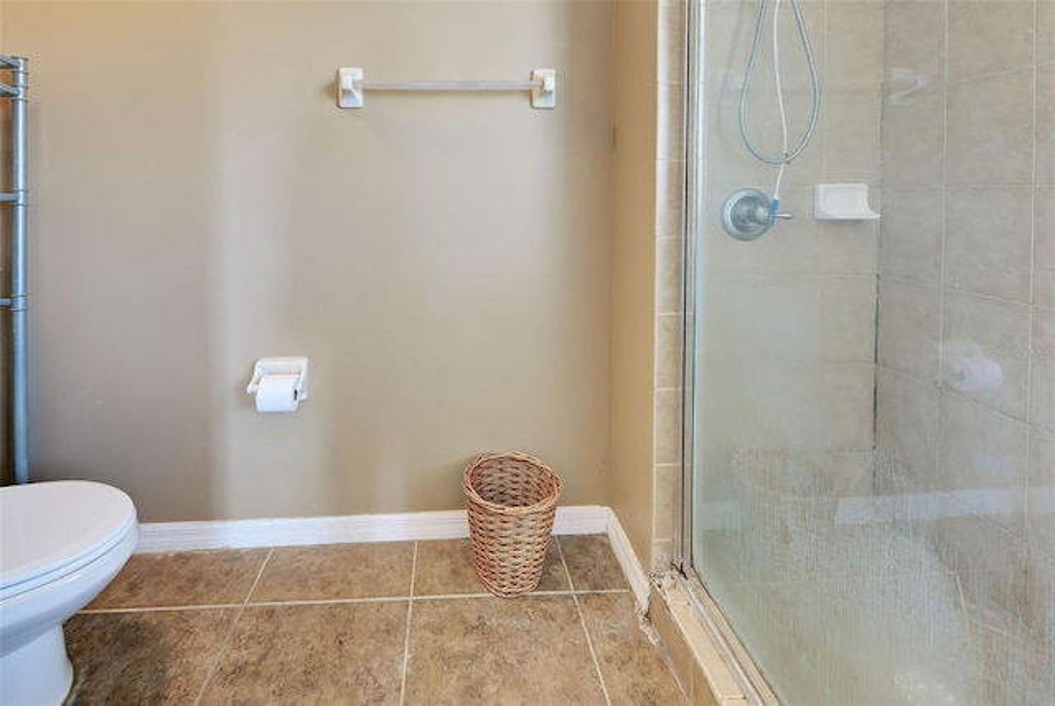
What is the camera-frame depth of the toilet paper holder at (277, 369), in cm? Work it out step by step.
Edges: (247, 386), (308, 386)
True size across the view: about 17.3 cm
Size in the image = 308 - 247 = 61 px
Focal length: about 730 px
Distance from the camera = focal length * true size / size in the image = 730 * 17.3 / 61 = 207.0 cm
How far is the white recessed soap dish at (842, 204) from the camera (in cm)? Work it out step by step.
Edges: (813, 215), (880, 216)
True size across the view: about 14.7 cm
Size in the image = sqrt((880 - 813)^2 + (216 - 215)^2) = 67 px
Distance from the camera = focal length * true size / size in the image = 730 * 14.7 / 67 = 160.2 cm
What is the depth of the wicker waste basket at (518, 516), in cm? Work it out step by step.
Edges: (511, 452), (511, 597)
True size across the view: about 36.8 cm
Size in the image = 597 - 452 = 145 px
Distance from the camera = focal length * true size / size in the image = 730 * 36.8 / 145 = 185.3 cm
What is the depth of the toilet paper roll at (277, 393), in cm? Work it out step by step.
Edges: (255, 395), (298, 395)
True size across the view: about 11.5 cm
Size in the image = 298 - 255 = 43 px
Distance from the camera = focal length * true size / size in the image = 730 * 11.5 / 43 = 195.2 cm
